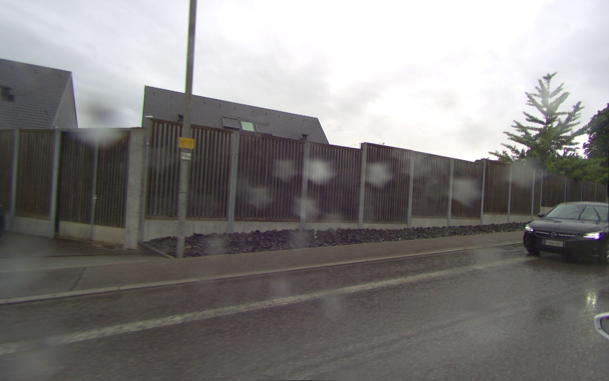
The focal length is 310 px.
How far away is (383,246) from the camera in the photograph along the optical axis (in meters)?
8.40

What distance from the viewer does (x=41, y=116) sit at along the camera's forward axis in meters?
19.1

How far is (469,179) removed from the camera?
14.2 m

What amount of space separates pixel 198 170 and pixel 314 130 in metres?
22.7

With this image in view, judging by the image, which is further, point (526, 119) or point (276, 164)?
point (526, 119)

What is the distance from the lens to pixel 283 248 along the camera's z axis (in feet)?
24.8

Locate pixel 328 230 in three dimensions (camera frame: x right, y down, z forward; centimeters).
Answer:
(72, 120, 1019)

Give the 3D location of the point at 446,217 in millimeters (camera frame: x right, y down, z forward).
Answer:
(5942, 998, 13286)

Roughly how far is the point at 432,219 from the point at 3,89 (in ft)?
84.5

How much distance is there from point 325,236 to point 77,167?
281 inches

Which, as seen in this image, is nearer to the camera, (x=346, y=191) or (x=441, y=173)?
(x=346, y=191)

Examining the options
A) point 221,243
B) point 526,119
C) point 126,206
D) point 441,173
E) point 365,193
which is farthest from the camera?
point 526,119

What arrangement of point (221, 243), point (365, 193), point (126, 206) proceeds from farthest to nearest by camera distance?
1. point (365, 193)
2. point (126, 206)
3. point (221, 243)

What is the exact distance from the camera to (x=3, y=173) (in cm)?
941

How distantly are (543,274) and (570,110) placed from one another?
17917 mm

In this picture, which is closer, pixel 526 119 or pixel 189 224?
pixel 189 224

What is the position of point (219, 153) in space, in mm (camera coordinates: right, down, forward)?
(-2461, -1060, 8776)

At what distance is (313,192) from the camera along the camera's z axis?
10212 mm

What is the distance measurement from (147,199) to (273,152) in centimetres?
368

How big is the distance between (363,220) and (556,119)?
18.6m

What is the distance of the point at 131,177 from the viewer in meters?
7.92

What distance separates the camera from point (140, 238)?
25.9ft

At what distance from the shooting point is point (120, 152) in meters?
8.08
